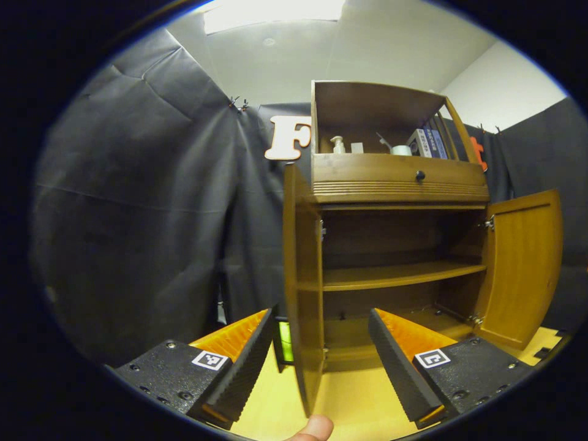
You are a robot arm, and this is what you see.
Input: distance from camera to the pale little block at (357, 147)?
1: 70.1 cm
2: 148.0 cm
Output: 1
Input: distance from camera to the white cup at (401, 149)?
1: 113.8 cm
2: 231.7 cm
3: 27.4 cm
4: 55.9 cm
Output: 4
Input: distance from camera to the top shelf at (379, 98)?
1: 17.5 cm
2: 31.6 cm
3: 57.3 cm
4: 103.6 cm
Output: 3
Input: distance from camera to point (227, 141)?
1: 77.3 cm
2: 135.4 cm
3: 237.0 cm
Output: 1
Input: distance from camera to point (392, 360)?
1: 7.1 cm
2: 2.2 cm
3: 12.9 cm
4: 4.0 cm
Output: 1
